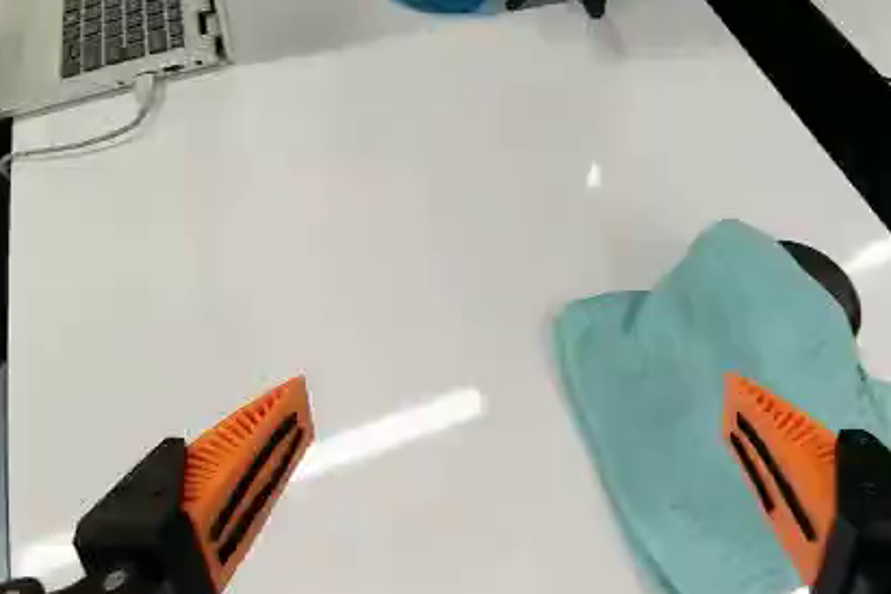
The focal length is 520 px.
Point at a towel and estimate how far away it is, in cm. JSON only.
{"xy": [649, 358], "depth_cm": 30.8}
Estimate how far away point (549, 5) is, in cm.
47.6
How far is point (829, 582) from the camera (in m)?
0.12
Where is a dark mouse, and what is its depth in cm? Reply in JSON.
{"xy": [822, 261], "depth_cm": 36.5}
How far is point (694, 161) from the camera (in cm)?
40.3
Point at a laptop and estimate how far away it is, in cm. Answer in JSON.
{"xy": [102, 5], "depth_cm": 45.3}
